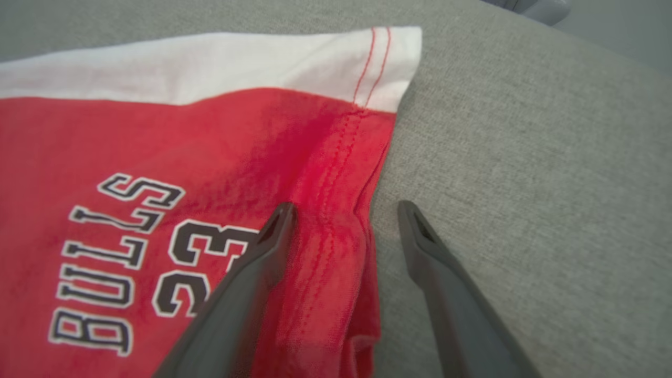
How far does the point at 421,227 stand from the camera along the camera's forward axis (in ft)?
0.28

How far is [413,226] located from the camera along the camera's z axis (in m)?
0.09

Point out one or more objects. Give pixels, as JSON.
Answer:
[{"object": "hem", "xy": [388, 70]}]
